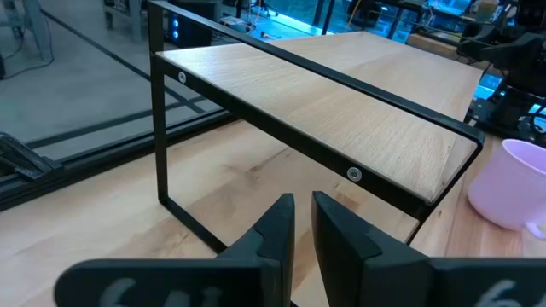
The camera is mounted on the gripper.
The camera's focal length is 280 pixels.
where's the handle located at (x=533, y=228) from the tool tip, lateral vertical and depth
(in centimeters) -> 33.1 centimeters right; 15.9 centimeters down; 21.3 centimeters forward.
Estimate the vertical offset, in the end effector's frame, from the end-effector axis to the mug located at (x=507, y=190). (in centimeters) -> 9.7 centimeters down.
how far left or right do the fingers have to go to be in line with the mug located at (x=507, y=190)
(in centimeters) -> 27.2 centimeters right.
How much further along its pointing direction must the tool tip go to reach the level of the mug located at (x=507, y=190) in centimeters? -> 20.4 centimeters.
